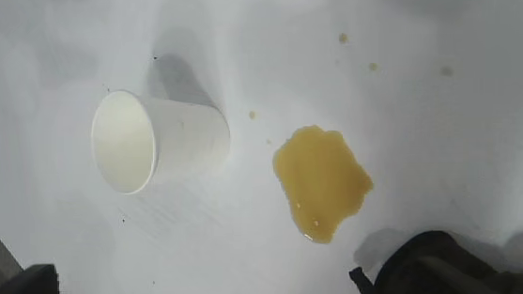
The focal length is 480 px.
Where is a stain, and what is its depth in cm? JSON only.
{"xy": [326, 183], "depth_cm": 30.3}
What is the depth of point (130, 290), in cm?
45.4
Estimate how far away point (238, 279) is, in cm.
35.9
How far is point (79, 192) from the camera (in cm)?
51.0
